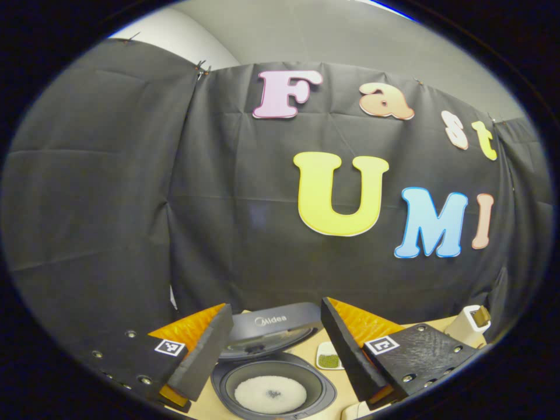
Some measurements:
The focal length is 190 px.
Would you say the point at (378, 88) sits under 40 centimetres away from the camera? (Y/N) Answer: N
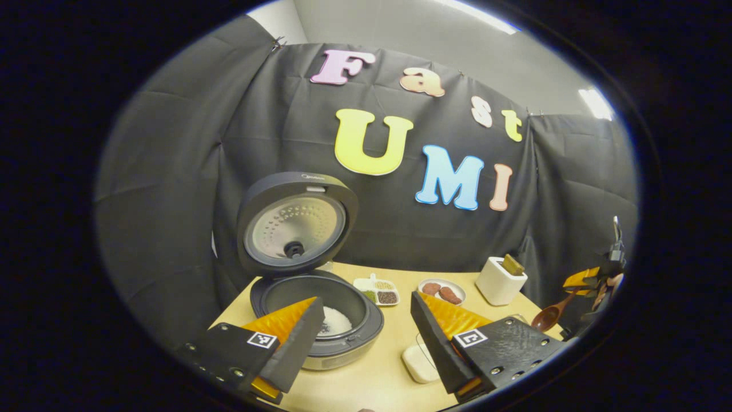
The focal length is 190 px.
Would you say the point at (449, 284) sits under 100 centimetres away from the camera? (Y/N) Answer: Y
